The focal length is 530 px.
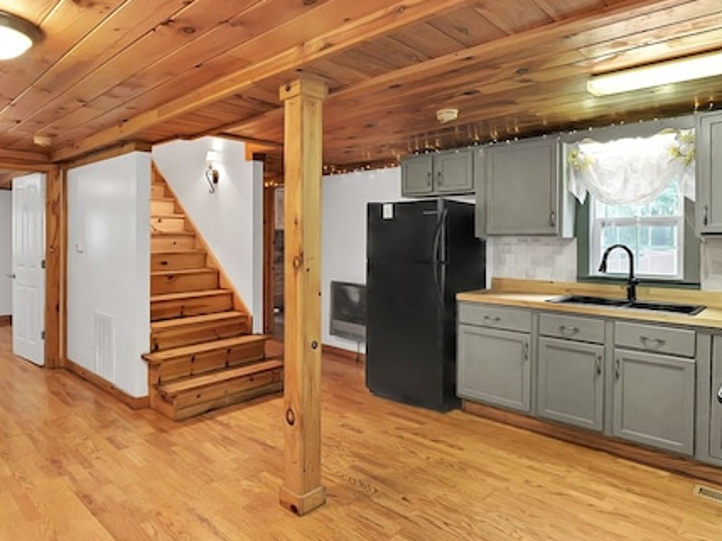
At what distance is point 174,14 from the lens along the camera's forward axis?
1.98 m

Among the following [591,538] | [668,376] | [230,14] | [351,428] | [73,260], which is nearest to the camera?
[230,14]

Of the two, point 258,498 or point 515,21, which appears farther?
point 258,498

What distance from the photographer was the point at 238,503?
263 cm

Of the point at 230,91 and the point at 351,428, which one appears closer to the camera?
the point at 230,91

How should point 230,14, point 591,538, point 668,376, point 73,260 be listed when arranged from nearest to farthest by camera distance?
1. point 230,14
2. point 591,538
3. point 668,376
4. point 73,260

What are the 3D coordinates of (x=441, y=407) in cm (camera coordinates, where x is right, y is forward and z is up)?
(61, 408, -105)

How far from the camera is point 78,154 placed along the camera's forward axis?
457 cm

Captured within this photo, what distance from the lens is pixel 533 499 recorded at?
2.77 metres

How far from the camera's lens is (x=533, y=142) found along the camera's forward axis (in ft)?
13.0

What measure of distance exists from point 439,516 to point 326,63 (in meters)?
2.20

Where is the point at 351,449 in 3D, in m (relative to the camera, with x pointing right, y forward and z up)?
(-0.07, 3.36, -1.14)

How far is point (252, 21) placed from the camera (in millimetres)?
2061

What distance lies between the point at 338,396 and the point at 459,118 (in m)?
2.42

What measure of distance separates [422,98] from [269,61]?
3.12 feet

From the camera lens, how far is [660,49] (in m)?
2.38

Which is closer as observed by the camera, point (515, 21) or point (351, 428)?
point (515, 21)

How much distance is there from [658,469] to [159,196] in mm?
4758

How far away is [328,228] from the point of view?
5.99 m

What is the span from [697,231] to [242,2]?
2.88 m

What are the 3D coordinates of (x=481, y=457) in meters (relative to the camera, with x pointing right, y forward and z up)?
(0.74, 3.29, -1.16)

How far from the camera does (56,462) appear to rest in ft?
9.88

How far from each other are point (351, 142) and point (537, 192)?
4.95 ft
